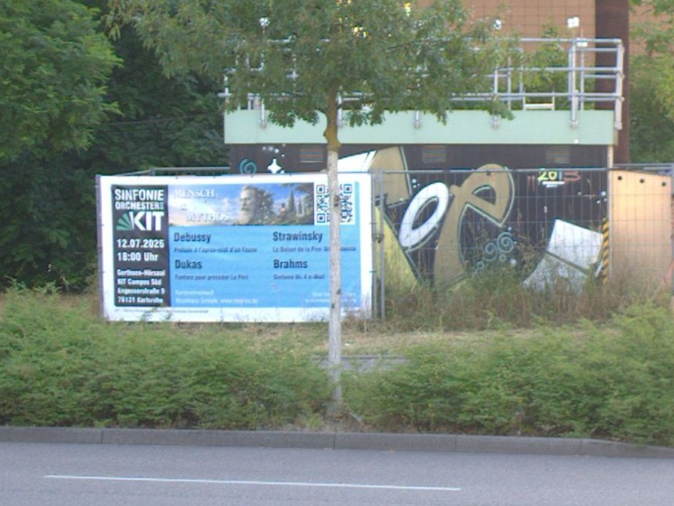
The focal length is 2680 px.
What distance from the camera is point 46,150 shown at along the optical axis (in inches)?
1579

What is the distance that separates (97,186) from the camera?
40.0 metres

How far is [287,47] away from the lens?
21.5 m

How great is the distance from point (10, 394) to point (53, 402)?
0.46 m

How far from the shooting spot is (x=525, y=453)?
20896 millimetres

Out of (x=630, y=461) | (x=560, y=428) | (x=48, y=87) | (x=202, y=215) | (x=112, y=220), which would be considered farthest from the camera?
(x=112, y=220)

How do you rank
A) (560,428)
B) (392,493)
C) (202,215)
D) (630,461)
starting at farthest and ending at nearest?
(202,215), (560,428), (630,461), (392,493)

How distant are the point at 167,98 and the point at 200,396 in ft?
61.1

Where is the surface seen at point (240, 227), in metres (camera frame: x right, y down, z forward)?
(-1.15, -0.30, 31.96)

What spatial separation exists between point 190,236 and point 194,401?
9984 mm

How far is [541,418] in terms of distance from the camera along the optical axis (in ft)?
69.9

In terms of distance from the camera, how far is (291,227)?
31784 millimetres

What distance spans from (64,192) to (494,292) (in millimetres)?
10184

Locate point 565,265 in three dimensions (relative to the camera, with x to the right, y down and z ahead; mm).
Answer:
(2719, 146, 31839)

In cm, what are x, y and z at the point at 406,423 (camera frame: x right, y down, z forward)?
(56, 138, 2173)

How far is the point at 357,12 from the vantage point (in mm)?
21301

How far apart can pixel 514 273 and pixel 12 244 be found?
11045mm

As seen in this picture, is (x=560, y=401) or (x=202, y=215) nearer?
(x=560, y=401)

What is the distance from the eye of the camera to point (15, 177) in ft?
131

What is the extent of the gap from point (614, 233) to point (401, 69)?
11.3 meters

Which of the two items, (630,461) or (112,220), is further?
(112,220)

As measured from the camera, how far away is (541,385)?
70.2ft

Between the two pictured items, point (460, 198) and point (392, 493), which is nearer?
point (392, 493)
